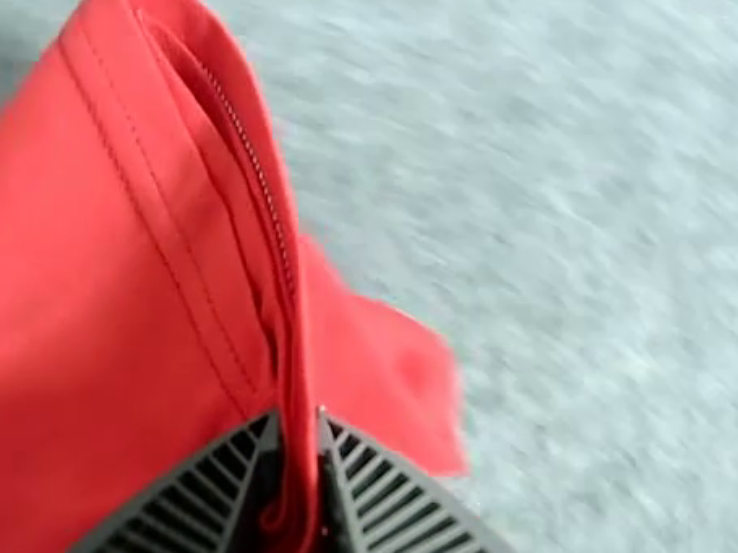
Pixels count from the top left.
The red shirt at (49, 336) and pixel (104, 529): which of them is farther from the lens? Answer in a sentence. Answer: Out of the red shirt at (49, 336) and pixel (104, 529), the one further from the camera is the red shirt at (49, 336).
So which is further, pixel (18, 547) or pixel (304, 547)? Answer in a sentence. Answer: Comparing pixel (304, 547) and pixel (18, 547), the more distant object is pixel (18, 547).
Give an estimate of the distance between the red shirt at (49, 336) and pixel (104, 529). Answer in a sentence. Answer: The 3D distance between the red shirt at (49, 336) and pixel (104, 529) comes to 9.1 centimetres.
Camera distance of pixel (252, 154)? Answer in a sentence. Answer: Pixel (252, 154) has a depth from the camera of 18.0 centimetres.
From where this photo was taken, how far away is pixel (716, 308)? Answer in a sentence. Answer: From the viewpoint of this photo, pixel (716, 308) is 26.6 centimetres away.
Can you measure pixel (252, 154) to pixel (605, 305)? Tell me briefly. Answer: Straight-line distance, pixel (252, 154) to pixel (605, 305): 13.6 centimetres.
